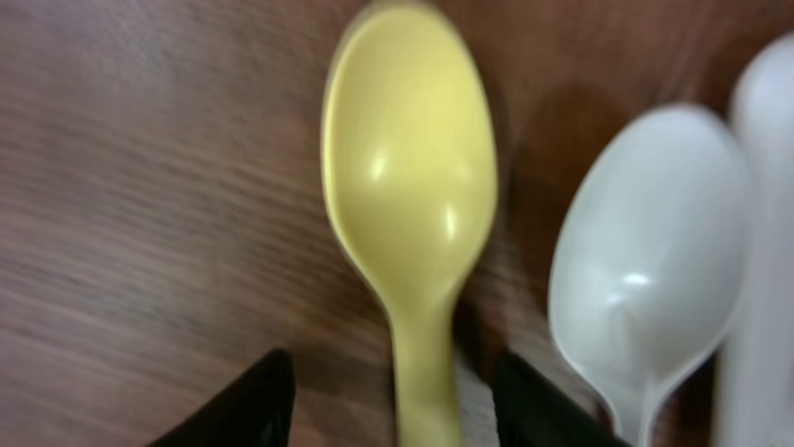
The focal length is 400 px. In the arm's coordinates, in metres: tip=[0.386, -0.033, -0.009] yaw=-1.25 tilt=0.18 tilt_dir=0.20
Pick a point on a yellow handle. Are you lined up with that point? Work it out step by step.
Yellow handle: pixel (428, 417)
Spot straight below the gripper: (392, 369)
Gap right in the picture ≈ 0.009 m
Gap up in the picture ≈ -0.009 m
Picture right, in the arm's axes = (cos(yaw), sin(yaw)) = (cos(-1.25), sin(-1.25)) = (0.315, -0.949)
Picture up, in the arm's axes = (-sin(yaw), cos(yaw)) = (0.949, 0.315)
Move = gap right × picture right + gap up × picture up = 0.009 × (0.315, -0.949) + (-0.009) × (0.949, 0.315) = (-0.006, -0.011) m
Target = tip + move = (0.386, -0.033) + (-0.006, -0.011) = (0.380, -0.044) m
Length of the move = √((-0.006)² + (-0.011)²) = 0.013 m
Lined up (within 0.02 m)? 0.013 < 0.02, so yes
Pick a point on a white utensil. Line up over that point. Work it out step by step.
White utensil: pixel (651, 252)
Spot straight below the gripper: (392, 369)
Gap right in the picture ≈ 0.051 m
Gap up in the picture ≈ 0.032 m
Picture right, in the arm's axes = (cos(yaw), sin(yaw)) = (cos(-1.25), sin(-1.25)) = (0.315, -0.949)
Picture up, in the arm's axes = (-sin(yaw), cos(yaw)) = (0.949, 0.315)
Move = gap right × picture right + gap up × picture up = 0.051 × (0.315, -0.949) + 0.032 × (0.949, 0.315) = (0.046, -0.038) m
Target = tip + move = (0.386, -0.033) + (0.046, -0.038) = (0.432, -0.071) m
Length of the move = √(0.046² + (-0.038)²) = 0.060 m
Lined up before the move (within 0.02 m)? 0.060 ≥ 0.02, so no
